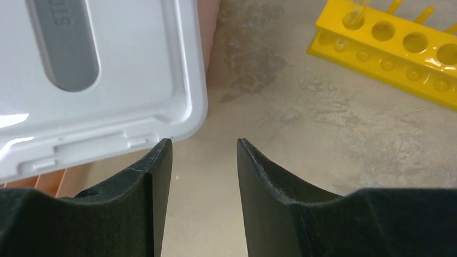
The TCP must translate sideways to align with the yellow holed tube rack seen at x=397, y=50, by 20.0 centimeters to the right.
